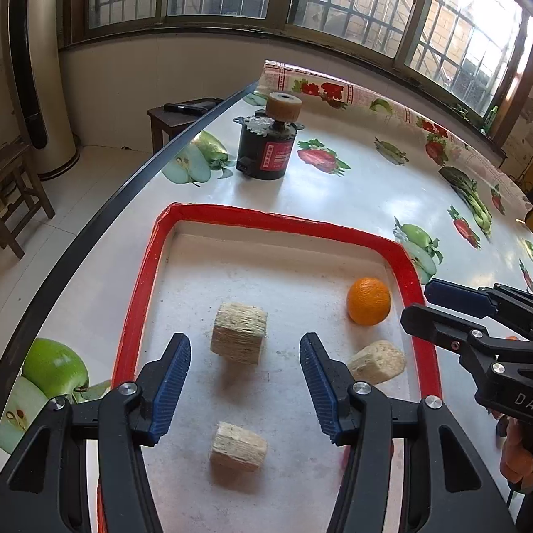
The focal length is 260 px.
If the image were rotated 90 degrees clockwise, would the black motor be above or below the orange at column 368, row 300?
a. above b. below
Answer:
a. above
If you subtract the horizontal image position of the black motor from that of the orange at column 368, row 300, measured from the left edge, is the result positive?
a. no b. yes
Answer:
b. yes
